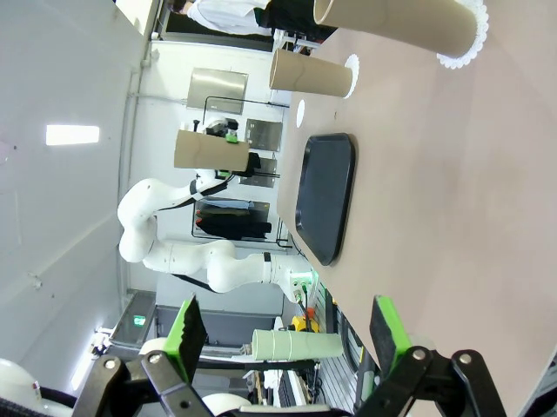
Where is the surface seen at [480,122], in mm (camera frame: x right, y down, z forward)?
(187, -89, 250)

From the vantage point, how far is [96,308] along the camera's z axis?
338.4cm

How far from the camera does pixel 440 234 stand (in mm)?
304

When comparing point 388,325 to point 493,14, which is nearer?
point 388,325

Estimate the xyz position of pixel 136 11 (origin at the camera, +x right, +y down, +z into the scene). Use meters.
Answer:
(-2.139, -2.982, 3.561)

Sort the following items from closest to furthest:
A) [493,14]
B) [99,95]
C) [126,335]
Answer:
[493,14] < [99,95] < [126,335]

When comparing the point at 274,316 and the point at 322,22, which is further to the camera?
the point at 274,316

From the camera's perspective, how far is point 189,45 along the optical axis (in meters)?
4.25

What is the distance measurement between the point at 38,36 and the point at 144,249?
2.09m

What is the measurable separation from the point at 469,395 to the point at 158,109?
492.8cm

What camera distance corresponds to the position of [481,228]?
0.25 metres

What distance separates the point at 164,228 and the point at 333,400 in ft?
13.64

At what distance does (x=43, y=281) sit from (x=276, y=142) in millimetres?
3567

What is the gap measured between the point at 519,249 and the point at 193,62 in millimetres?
4976

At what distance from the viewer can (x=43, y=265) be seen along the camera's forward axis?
2.19m

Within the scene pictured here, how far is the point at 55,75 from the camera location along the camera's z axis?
2000mm

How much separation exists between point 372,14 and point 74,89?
3199mm

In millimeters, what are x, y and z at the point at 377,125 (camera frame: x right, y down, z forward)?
(148, -143, 468)

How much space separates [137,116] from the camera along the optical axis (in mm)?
4267

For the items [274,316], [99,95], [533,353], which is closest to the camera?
[533,353]

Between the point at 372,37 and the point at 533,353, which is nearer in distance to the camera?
the point at 533,353

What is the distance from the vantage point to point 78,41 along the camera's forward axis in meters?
2.23

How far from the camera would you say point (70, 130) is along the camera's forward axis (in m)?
2.50
